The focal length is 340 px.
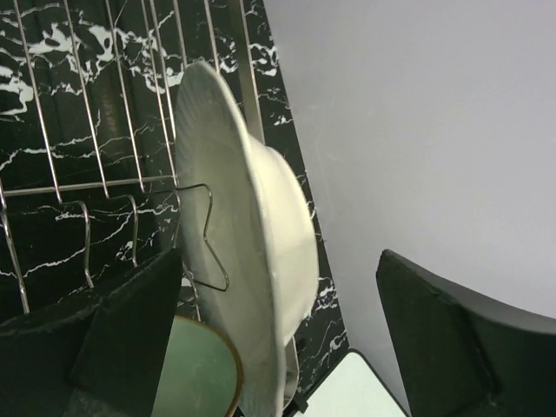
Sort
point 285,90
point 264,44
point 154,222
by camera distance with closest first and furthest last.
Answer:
point 154,222 < point 264,44 < point 285,90

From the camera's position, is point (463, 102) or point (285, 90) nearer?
point (463, 102)

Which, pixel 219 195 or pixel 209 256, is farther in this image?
pixel 209 256

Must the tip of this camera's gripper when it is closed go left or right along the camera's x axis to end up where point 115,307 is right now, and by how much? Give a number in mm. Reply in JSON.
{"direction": "left", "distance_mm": 42}

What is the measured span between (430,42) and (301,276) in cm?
32.2

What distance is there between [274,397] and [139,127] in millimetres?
254

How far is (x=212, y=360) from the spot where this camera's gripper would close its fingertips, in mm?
105

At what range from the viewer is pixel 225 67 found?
0.385 meters

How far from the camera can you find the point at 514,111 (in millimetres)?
331

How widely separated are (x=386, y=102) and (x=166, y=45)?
24.9cm

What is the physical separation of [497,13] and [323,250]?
1.156ft

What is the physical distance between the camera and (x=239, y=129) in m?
0.125

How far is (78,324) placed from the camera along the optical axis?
7.4 centimetres

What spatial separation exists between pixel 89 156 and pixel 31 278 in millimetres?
98

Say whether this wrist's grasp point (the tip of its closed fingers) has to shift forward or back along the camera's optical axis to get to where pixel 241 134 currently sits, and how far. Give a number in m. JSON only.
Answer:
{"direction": "back", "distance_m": 0.025}

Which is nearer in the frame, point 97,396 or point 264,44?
point 97,396

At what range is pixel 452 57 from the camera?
0.347m

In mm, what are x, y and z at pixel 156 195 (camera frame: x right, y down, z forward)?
(-114, -15, 309)

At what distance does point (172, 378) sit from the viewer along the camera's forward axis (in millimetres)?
206

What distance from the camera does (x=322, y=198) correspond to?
0.502 m

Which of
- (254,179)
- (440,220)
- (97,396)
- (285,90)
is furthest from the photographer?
(285,90)

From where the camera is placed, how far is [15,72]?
231 millimetres

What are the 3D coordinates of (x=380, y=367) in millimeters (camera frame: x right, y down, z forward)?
(160, 253, 550)

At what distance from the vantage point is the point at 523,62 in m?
0.315

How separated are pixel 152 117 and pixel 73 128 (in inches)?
2.76

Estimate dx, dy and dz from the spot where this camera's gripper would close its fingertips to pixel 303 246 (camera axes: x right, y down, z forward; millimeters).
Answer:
(12, -4, 9)

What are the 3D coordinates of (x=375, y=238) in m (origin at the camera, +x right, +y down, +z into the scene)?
(0.131, 0.036, 0.473)
